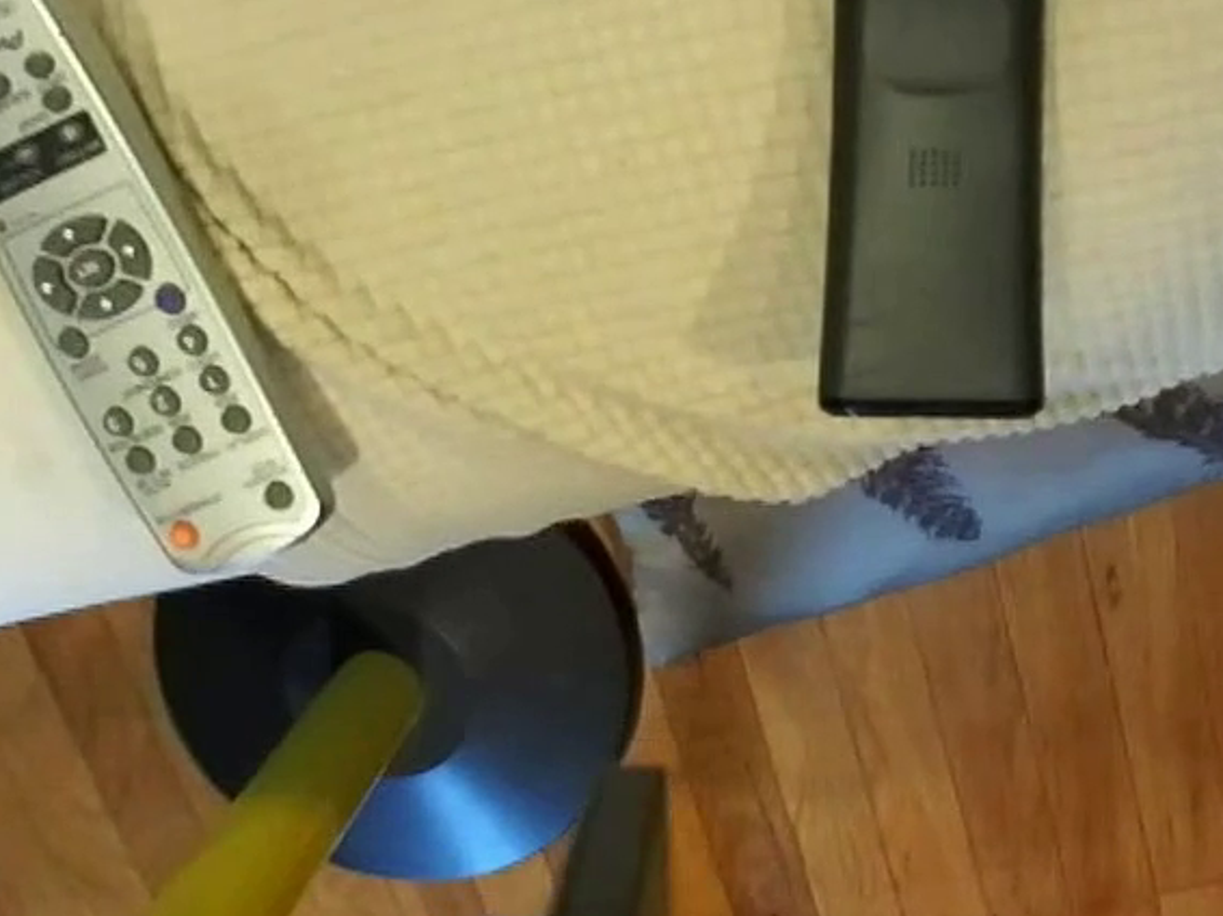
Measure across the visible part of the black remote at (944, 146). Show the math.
Real size ≈ 4.7 cm
Edge pixels: (833, 145), (1041, 148)
Apparent size = √((1041 - 833)² + (148 - 145)²) = 208 px
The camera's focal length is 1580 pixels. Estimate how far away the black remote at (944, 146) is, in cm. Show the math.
Distance from the camera = focal length × real size / apparent size = 1580 × 4.7 / 208 = 35.7 cm
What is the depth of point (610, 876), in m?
0.13
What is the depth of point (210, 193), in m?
0.39
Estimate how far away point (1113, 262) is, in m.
0.40
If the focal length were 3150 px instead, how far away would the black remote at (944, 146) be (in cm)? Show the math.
Distance from the camera = focal length × real size / apparent size = 3150 × 4.7 / 208 = 71.2 cm
